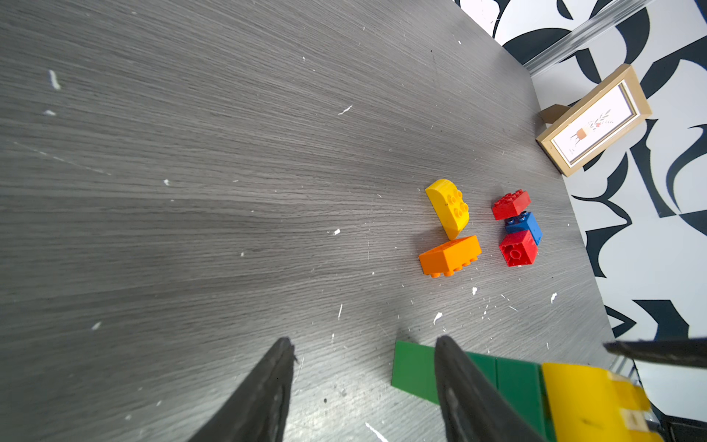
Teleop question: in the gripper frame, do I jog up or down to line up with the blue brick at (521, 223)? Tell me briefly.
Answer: It's down in the gripper's frame.
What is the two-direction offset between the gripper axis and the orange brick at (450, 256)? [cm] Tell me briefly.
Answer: You'd move 8.4 centimeters right and 4.9 centimeters down.
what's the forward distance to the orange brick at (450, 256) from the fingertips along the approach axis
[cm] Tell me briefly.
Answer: 12.4 centimeters in the pointing direction.
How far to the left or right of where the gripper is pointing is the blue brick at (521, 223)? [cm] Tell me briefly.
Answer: Probably 23.5 centimeters right.
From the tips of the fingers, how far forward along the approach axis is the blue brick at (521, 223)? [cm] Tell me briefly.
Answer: 25.3 centimeters.
